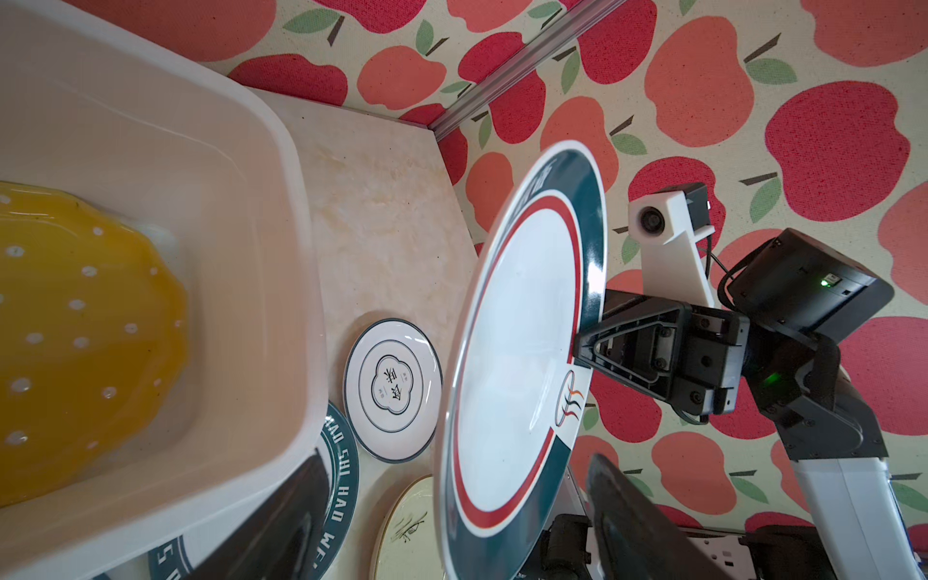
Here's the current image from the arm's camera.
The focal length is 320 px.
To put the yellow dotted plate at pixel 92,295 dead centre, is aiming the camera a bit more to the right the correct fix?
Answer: no
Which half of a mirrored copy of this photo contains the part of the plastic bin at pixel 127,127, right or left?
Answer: right
